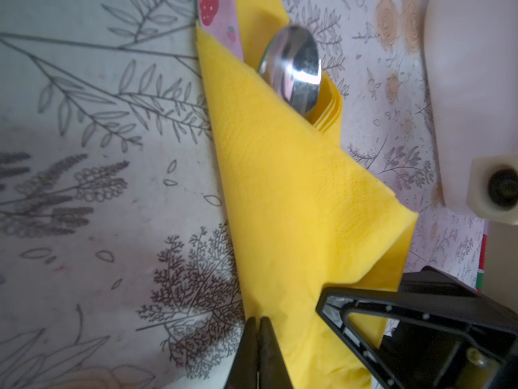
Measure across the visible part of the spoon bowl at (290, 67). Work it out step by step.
Physical span ≈ 2.5 cm
Opposite edges: (271, 40), (319, 89)
Span in the image = √((319 - 271)² + (89 - 40)²) = 69 px
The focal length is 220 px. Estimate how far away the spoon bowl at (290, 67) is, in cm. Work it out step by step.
Depth = focal length × physical span / span in the image = 220 × 2.5 / 69 = 8.0 cm
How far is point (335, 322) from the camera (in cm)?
11.5
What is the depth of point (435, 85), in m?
0.19
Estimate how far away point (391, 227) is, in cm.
10.1
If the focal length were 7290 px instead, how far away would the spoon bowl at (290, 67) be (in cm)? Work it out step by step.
Depth = focal length × physical span / span in the image = 7290 × 2.5 / 69 = 264.1 cm
